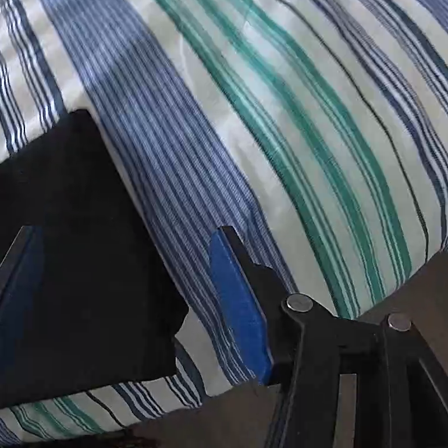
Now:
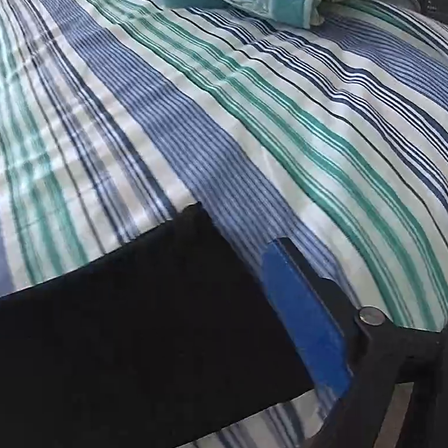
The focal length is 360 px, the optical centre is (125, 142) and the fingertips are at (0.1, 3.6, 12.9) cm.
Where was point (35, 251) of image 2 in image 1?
out of view
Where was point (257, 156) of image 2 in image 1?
[171, 45]
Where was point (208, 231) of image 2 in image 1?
[94, 141]
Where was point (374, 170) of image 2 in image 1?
[323, 78]
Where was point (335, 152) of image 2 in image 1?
[271, 47]
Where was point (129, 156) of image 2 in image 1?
[29, 47]
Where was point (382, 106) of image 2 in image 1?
out of view
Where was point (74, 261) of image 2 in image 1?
out of view
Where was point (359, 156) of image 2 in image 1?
[304, 56]
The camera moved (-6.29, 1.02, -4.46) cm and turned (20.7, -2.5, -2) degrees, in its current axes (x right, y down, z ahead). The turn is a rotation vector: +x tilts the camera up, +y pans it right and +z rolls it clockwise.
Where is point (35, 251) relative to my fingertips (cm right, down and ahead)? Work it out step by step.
In image 1: out of view, so can't triangulate
Estimated depth ≈ 28.0 cm
Right of the camera ≈ -7.4 cm
Down from the camera ≈ 8.9 cm
Offset = (right, down, depth) - fingertips = (-7.4, 8.9, 28.0) - (0.1, 3.6, 12.9) = (-7.5, 5.3, 15.1) cm
Between the fingers? no
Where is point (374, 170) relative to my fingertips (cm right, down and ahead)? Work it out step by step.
In image 1: (323, 78)
Lens distortion: too large to triangulate
Estimated depth ≈ 20.4 cm
Right of the camera ≈ 17.2 cm
Down from the camera ≈ 1.9 cm
Offset = (right, down, depth) - fingertips = (17.2, 1.9, 20.4) - (0.1, 3.6, 12.9) = (17.1, -1.7, 7.5) cm
Between the fingers? no
